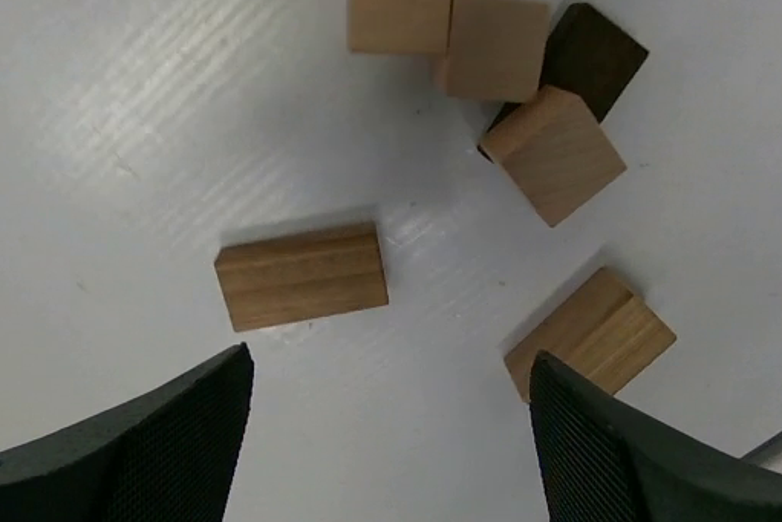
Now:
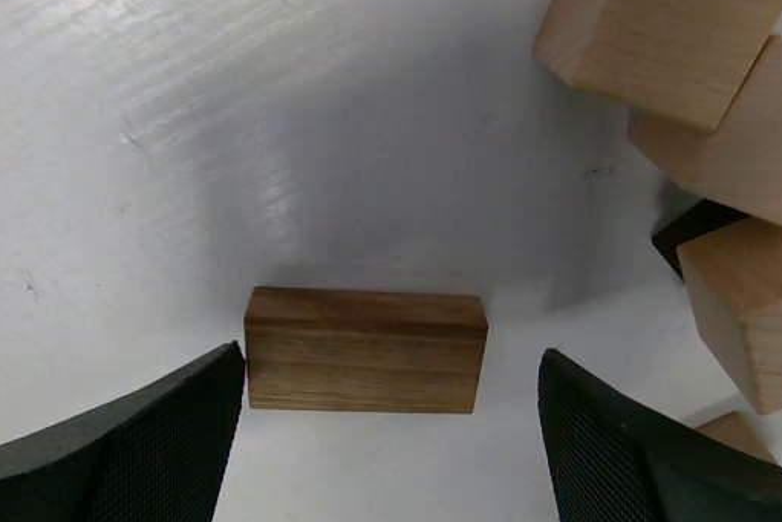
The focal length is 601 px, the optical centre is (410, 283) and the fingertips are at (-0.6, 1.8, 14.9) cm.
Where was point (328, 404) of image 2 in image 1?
[287, 317]
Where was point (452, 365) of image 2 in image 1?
[361, 267]
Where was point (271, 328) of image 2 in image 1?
[233, 262]
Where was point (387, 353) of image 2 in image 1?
[315, 268]
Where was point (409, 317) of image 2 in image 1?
[321, 237]
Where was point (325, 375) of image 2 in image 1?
[278, 294]
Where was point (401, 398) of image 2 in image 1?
[336, 301]
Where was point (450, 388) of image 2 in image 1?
[367, 285]
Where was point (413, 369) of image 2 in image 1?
[336, 276]
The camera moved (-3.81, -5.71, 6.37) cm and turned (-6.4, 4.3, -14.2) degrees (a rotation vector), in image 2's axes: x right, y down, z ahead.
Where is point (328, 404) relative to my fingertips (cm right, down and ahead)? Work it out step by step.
Match in image 1: (287, 317)
Lens distortion: small
Corrected for the turn = (287, 317) rotated by (6.4, -4.3, 14.2) degrees = (243, 213)
Disparity in y = 213 - 404 = -191 px
Pixels from centre = 213 - 283 = -70 px
Depth = (focal length × move down - pixels from centre × move ahead) / disparity = (601 × (-5.71) - (-70) × 6.37) / (-191) = (-3431.71 - (-445.9)) / (-191) = -2985.81 / (-191) = 15.6 cm
Right of the camera = (x - centre x) × depth / focal length = (328 - 410) × 15.6 / 601 = -2.1 cm
Down from the camera = (y - centre y) × depth / focal length = (404 - 283) × 15.6 / 601 = 3.1 cm
From the fingertips = (right, down, depth) - fingertips = (-2.1, 3.1, 15.6) - (-0.6, 1.8, 14.9) = (-1.5, 1.3, 0.7) cm
Is that point where the fingertips would close? maybe
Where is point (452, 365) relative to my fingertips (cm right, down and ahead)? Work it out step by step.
Match in image 1: (361, 267)
Lens distortion: small
Corrected for the turn = (361, 267) rotated by (6.4, -4.3, 14.2) degrees = (329, 182)
Disparity in y = 182 - 365 = -183 px
Pixels from centre = 182 - 283 = -101 px
Depth = (focal length × move down - pixels from centre × move ahead) / disparity = (601 × (-5.71) - (-101) × 6.37) / (-183) = (-3431.71 - (-643.37)) / (-183) = -2788.34 / (-183) = 15.2 cm
Right of the camera = (x - centre x) × depth / focal length = (452 - 410) × 15.2 / 601 = 1.1 cm
Down from the camera = (y - centre y) × depth / focal length = (365 - 283) × 15.2 / 601 = 2.1 cm
From the fingertips = (right, down, depth) - fingertips = (1.1, 2.1, 15.2) - (-0.6, 1.8, 14.9) = (1.7, 0.3, 0.3) cm
Is that point where the fingertips would close? yes
